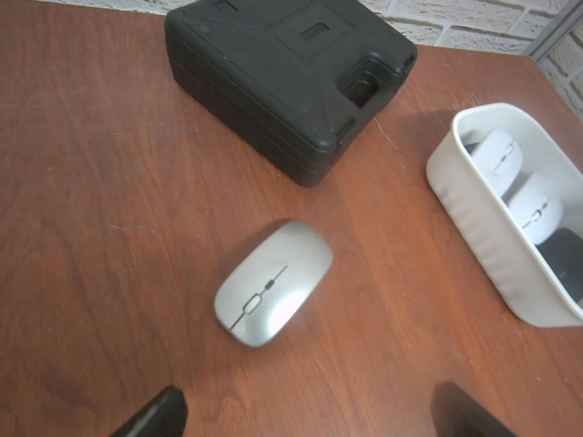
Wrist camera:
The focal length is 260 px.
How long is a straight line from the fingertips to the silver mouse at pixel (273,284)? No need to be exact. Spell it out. Twelve centimetres.
